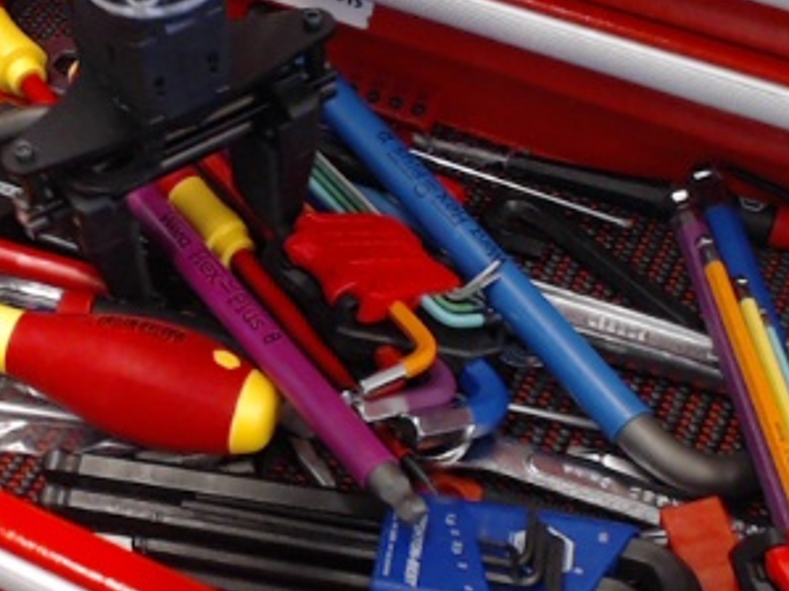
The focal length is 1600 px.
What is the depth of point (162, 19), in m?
0.390
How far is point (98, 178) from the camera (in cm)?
44.1
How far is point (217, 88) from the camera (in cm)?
42.8
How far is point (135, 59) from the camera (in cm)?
40.7
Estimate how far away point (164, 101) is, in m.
0.421
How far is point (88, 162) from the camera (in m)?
0.445
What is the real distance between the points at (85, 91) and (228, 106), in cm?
4.3
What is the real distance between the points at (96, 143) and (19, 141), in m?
0.021
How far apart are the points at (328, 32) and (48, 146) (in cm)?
8.5
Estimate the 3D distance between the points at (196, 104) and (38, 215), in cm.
5.2
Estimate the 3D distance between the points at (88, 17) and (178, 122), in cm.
3.7
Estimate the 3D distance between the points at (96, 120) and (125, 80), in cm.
1.4
